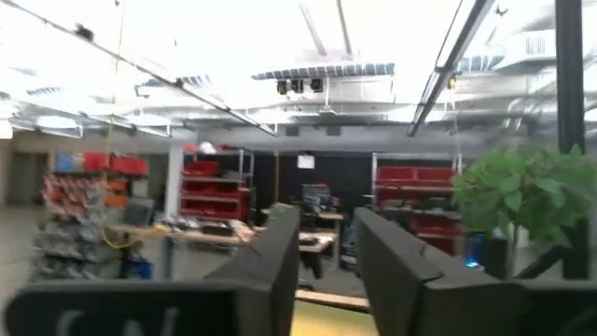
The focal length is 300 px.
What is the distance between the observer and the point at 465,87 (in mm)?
3619

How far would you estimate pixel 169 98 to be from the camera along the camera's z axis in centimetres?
439.1

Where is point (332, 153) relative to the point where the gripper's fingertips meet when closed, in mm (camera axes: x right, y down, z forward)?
(487, -292, 4675)

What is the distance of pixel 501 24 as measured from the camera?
2.74 meters

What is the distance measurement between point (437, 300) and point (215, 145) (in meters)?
5.28

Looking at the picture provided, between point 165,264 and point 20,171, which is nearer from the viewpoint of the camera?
point 165,264

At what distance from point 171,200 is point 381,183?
330.9 cm

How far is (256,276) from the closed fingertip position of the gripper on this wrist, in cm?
5.3

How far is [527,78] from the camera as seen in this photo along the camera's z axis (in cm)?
342.7

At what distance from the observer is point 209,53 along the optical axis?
3.32m

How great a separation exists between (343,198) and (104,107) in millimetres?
3860

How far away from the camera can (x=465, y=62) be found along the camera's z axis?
3.09m

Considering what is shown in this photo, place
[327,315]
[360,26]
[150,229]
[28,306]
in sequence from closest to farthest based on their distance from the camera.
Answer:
[28,306]
[327,315]
[150,229]
[360,26]

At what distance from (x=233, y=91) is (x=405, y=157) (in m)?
2.65

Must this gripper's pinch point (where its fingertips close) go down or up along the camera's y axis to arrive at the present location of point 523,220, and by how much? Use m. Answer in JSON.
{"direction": "down", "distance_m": 0.062}

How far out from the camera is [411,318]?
6.5 cm

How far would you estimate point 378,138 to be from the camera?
472.4 centimetres

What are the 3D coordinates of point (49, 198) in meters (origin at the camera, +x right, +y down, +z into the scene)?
(-2.474, 0.271, 2.940)

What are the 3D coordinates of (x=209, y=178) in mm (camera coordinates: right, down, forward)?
(-1484, 128, 4888)

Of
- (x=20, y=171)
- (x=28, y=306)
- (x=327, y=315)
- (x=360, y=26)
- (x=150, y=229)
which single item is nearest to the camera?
(x=28, y=306)

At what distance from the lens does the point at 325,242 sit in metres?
2.26

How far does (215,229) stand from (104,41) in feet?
7.66

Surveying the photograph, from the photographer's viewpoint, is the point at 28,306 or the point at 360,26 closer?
the point at 28,306

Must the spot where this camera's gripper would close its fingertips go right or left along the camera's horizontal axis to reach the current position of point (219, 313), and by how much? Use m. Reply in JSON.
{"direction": "left", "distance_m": 0.020}

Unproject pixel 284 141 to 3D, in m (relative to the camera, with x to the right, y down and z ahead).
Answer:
(-0.279, -0.481, 4.955)

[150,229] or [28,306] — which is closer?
[28,306]

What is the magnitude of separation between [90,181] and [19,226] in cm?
199.7
